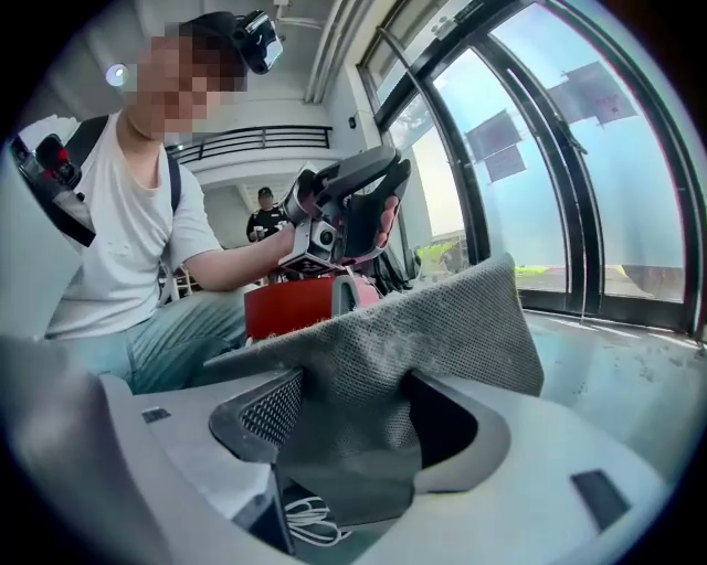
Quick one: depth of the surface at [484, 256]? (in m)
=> About 1.127 m from the camera.
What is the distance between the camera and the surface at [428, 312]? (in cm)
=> Roughly 10.0 cm from the viewpoint.
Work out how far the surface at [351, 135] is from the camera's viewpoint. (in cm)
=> That's 199.5 cm.
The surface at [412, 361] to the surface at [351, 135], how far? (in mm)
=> Roughly 2977 mm in a straight line.
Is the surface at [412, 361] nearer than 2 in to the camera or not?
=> No.
